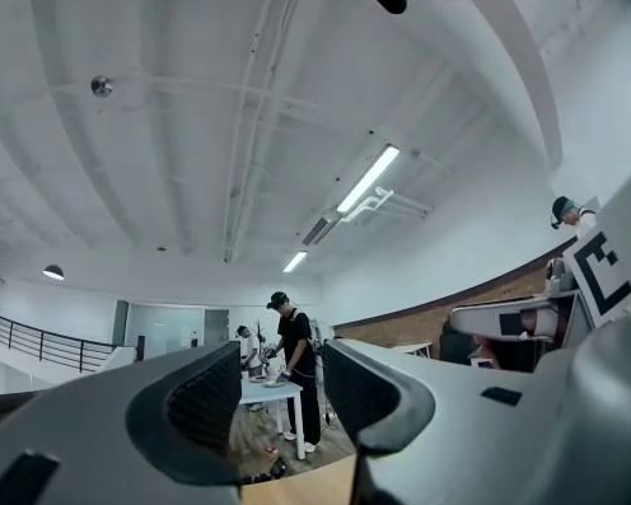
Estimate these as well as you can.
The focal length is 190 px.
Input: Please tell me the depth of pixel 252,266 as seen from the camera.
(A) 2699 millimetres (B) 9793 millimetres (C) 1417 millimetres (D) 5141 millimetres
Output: (D)
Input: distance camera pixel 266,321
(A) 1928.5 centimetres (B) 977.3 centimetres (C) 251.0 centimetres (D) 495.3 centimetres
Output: (D)
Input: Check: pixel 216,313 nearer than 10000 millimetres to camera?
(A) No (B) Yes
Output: (B)
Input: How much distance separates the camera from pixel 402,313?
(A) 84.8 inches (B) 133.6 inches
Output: (B)
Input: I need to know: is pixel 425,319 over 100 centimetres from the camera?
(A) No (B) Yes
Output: (B)
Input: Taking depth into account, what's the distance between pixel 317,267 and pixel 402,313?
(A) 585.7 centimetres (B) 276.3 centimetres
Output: (B)
